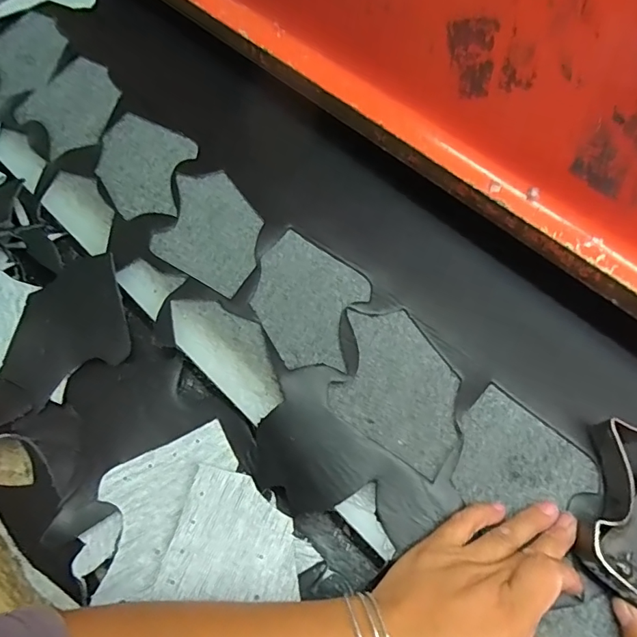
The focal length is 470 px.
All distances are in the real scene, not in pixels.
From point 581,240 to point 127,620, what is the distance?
387 millimetres

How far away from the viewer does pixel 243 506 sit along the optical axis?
1.182ft

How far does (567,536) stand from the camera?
318mm

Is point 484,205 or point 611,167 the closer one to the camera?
point 611,167

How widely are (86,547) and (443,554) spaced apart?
0.829ft

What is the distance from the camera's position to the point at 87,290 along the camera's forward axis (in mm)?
427

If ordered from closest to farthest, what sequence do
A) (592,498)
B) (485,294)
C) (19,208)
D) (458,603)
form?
(458,603) < (592,498) < (485,294) < (19,208)

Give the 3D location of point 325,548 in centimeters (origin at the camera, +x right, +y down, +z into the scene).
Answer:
(0.6, 17.8, 36.3)

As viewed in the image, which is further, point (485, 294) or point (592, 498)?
point (485, 294)

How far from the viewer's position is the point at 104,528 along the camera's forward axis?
350mm

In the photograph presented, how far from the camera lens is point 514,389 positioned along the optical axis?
1.225 feet

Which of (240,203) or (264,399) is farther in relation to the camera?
(240,203)

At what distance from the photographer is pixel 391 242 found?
432 mm

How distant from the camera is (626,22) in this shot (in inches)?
9.53

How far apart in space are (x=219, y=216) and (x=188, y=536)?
280 millimetres

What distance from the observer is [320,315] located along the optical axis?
16.00 inches

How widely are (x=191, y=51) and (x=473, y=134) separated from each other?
1.087 ft

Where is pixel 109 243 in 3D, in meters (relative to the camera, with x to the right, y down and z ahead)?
(-0.196, -0.070, 0.440)

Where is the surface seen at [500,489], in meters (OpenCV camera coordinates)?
(0.135, 0.127, 0.346)

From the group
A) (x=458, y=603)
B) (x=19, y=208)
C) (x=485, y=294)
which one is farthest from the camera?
(x=19, y=208)

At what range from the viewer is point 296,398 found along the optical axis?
0.36 m

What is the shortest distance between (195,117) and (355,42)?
0.631ft

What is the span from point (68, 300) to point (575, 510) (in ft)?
1.48
